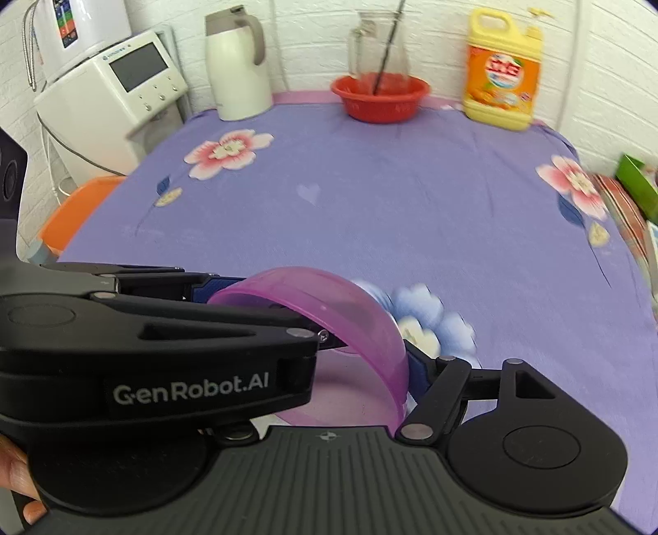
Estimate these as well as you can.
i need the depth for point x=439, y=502 36 millimeters
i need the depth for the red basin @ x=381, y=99 441 millimeters
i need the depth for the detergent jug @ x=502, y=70 402 millimeters
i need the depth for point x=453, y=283 275 millimeters
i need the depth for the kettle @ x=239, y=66 505 millimeters
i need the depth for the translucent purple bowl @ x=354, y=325 97 millimeters
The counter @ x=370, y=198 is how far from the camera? 366 millimeters
